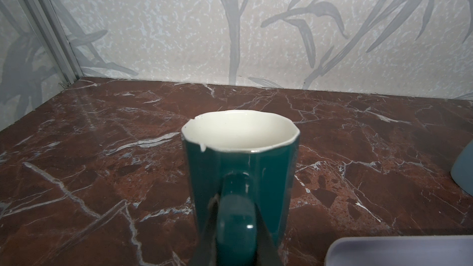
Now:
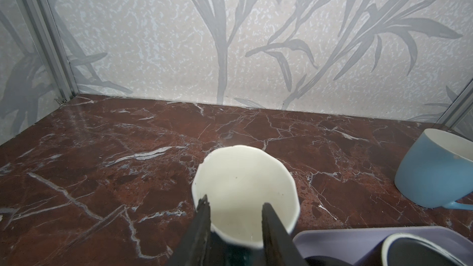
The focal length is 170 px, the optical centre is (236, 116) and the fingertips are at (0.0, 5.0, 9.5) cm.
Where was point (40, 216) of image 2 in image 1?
[32, 213]
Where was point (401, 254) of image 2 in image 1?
out of view
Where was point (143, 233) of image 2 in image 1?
[146, 235]
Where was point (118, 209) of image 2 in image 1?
[118, 205]
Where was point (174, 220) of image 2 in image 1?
[182, 219]
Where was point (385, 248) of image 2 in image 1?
out of view
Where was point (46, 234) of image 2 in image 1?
[37, 234]
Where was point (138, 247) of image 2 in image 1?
[139, 252]
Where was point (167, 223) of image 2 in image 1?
[173, 223]
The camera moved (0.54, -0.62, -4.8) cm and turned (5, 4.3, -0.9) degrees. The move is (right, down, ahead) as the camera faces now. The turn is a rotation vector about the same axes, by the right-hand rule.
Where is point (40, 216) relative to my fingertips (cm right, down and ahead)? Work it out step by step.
In image 1: (32, 213)
Lens distortion: small
With the camera's turn undone = (32, 213) rotated by (-5, -4.3, 0.9) degrees = (-19, 242)
Parallax in x = -19 - 40 = -59 px
Pixels from centre = -19 - 236 = -255 px
Depth = (focal length * move right - pixels from centre * move ahead) / parallax = (170 * 0.54 - (-255) * (-4.8)) / (-59) = (91.8 - 1224) / (-59) = -1132.2 / (-59) = 19.2 cm
Right of the camera ~ -22.3 cm
Down from the camera ~ 10.7 cm
From the fingertips = (right, down, depth) - fingertips = (-22.3, 10.7, 19.2) - (0.0, 5.0, 9.5) = (-22.3, 5.7, 9.7) cm
Between the fingers? no
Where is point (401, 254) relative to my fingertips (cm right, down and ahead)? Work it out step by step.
In image 1: out of view, so can't triangulate
Depth by eye ~ 12.3 cm
Right of the camera ~ 12.1 cm
Down from the camera ~ 9.4 cm
From the fingertips = (right, down, depth) - fingertips = (12.1, 9.4, 12.3) - (0.0, 5.0, 9.5) = (12.1, 4.4, 2.8) cm
Between the fingers? no
